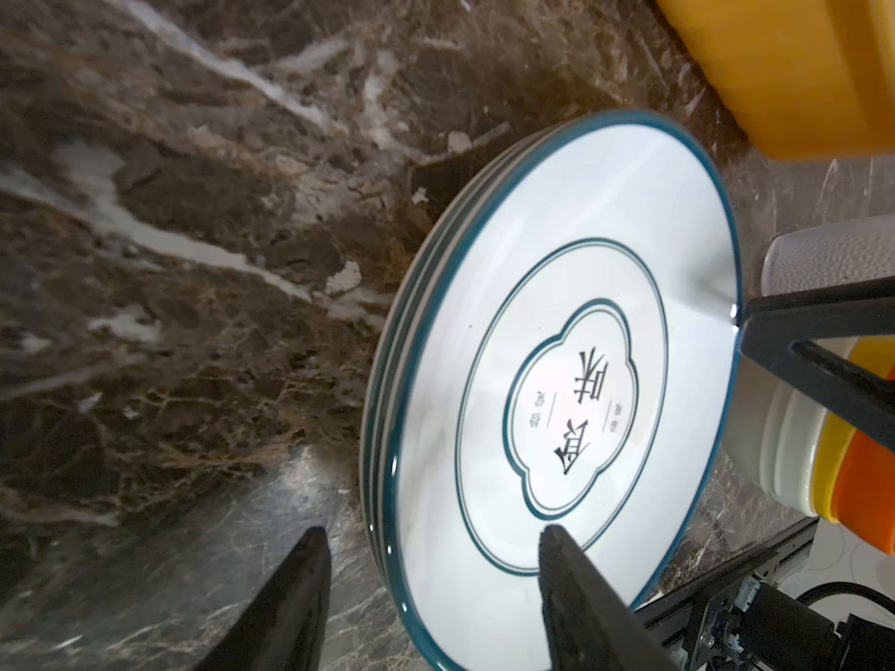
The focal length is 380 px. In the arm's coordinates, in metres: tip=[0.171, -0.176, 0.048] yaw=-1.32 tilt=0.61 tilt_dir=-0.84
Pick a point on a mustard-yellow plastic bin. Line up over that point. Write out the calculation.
Mustard-yellow plastic bin: at (838, 78)
Spot straight below the gripper: (410, 531)
Offset right in the image ≈ 0.186 m
Offset up in the image ≈ 0.134 m
Image right, in the arm's axes = (cos(yaw), sin(yaw)) = (cos(-1.32), sin(-1.32)) = (0.248, -0.969)
Image up, in the arm's axes = (-sin(yaw), cos(yaw)) = (0.969, 0.248)
Move = offset right × image right + offset up × image up = 0.186 × (0.248, -0.969) + 0.134 × (0.969, 0.248) = (0.176, -0.147) m
New position = tip + move = (0.171, -0.176) + (0.176, -0.147) = (0.347, -0.323) m
Distance to move = √(0.176² + (-0.147)²) = 0.229 m
Already lined up (within 0.02 m)? 0.229 ≥ 0.02, so no
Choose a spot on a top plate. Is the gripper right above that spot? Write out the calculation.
Top plate: at (566, 367)
Spot straight below the gripper: (410, 531)
Offset right in the image ≈ 0.078 m
Offset up in the image ≈ 0.027 m
Image right, in the arm's axes = (cos(yaw), sin(yaw)) = (cos(-1.32), sin(-1.32)) = (0.248, -0.969)
Image up, in the arm's axes = (-sin(yaw), cos(yaw)) = (0.969, 0.248)
Move = offset right × image right + offset up × image up = 0.078 × (0.248, -0.969) + 0.027 × (0.969, 0.248) = (0.046, -0.069) m
New position = tip + move = (0.171, -0.176) + (0.046, -0.069) = (0.217, -0.245) m
Distance to move = √(0.046² + (-0.069)²) = 0.083 m
Lined up (within 0.02 m)? 0.083 ≥ 0.02, so no
